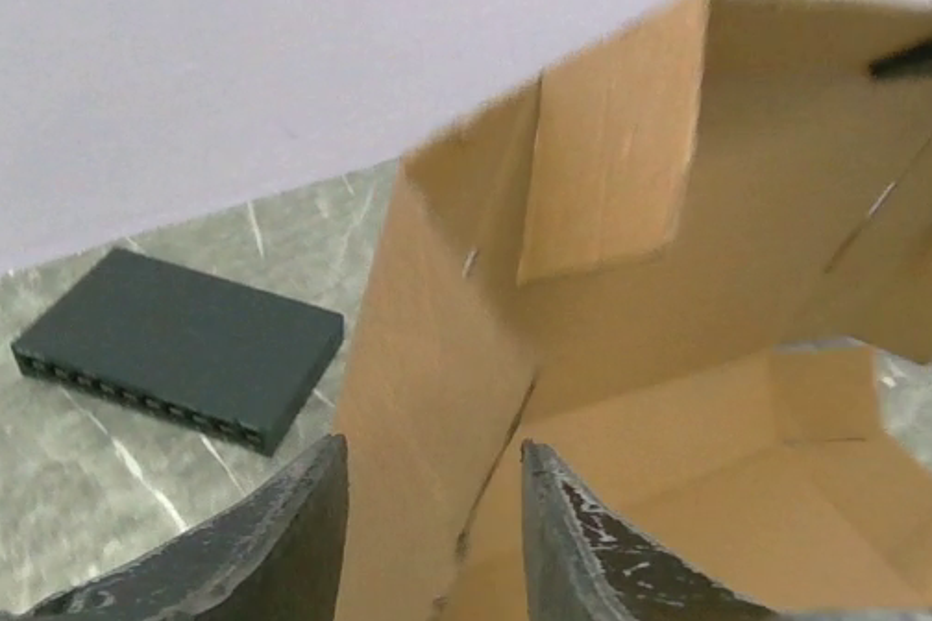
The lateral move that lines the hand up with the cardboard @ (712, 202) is 10 cm to the right.
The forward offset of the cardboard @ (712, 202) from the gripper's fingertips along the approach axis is 16 cm.
